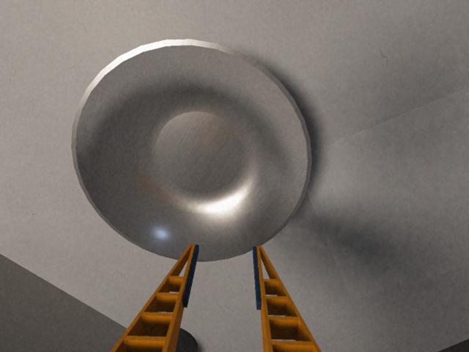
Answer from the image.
Operator: Where is the bowl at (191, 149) left-right relative to the gripper fingers, and how far?
Robot: 3.3 centimetres left
Operator: How far forward along the approach axis does the bowl sit relative to the gripper's fingertips?
Robot: 9.2 centimetres
Operator: Must the jaws be moved left so they line up with the surface at (304, 72)?
Robot: Nope
